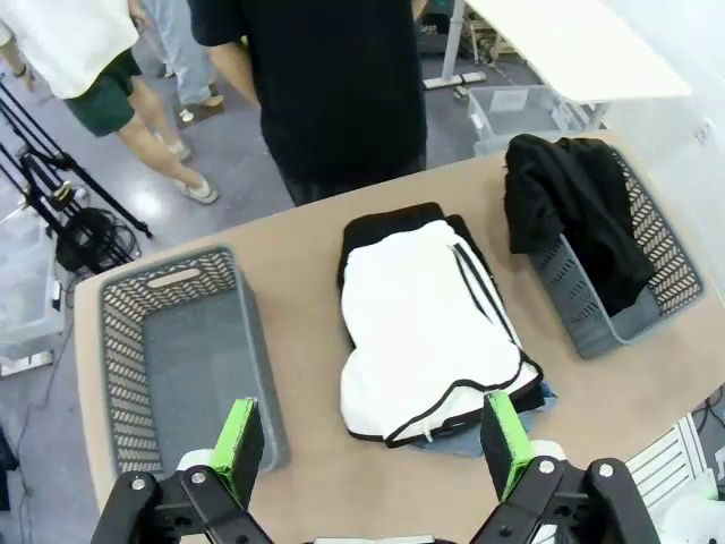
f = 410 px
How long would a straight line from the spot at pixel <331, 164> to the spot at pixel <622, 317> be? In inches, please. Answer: about 24.3 inches
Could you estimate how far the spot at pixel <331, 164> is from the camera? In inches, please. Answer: about 31.7 inches
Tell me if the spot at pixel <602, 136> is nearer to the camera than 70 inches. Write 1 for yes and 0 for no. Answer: 1
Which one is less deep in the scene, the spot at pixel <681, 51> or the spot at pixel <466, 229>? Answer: the spot at pixel <466, 229>
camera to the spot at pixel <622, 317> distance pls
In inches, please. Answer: about 23.0 inches
